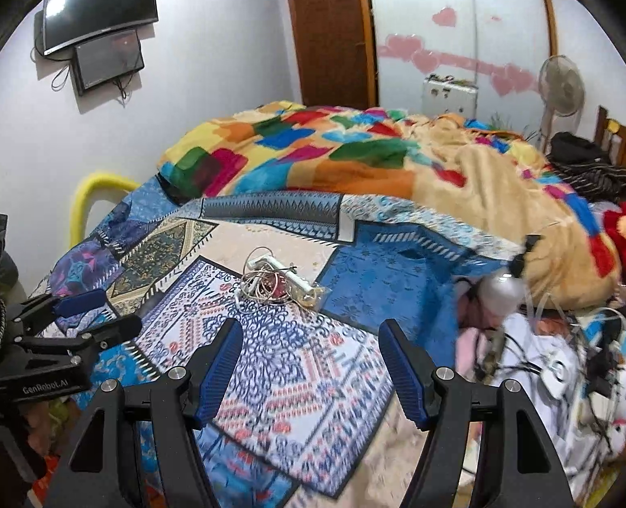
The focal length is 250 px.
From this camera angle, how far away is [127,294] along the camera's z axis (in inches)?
12.91

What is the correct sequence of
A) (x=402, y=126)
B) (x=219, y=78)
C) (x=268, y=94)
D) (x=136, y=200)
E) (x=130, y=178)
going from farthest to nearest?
1. (x=268, y=94)
2. (x=219, y=78)
3. (x=130, y=178)
4. (x=402, y=126)
5. (x=136, y=200)

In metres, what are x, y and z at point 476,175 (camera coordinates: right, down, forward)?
(0.336, -0.164, 0.418)

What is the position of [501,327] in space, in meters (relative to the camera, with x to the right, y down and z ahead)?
(0.283, 0.106, 0.283)

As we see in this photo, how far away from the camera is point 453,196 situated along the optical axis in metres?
0.38

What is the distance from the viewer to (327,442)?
0.566 ft

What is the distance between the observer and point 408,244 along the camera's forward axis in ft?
1.12

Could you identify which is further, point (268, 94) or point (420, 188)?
point (268, 94)

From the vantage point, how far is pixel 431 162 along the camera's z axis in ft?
1.51

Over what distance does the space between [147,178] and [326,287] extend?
4.572ft

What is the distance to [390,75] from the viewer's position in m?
1.46

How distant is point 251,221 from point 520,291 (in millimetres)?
496

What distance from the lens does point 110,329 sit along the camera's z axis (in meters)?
0.12

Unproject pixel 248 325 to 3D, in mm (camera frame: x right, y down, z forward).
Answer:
(-73, 82, 271)

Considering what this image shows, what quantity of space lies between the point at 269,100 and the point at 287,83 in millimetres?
449

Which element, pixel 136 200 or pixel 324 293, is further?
pixel 136 200

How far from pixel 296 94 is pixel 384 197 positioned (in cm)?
267.6

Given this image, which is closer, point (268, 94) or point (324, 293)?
point (324, 293)

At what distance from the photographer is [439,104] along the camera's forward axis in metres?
1.21

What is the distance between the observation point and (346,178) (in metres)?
0.42

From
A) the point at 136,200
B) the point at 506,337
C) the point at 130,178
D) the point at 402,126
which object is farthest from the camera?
the point at 130,178

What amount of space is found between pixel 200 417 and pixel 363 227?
0.36 metres

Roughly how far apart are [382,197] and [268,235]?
0.19 m
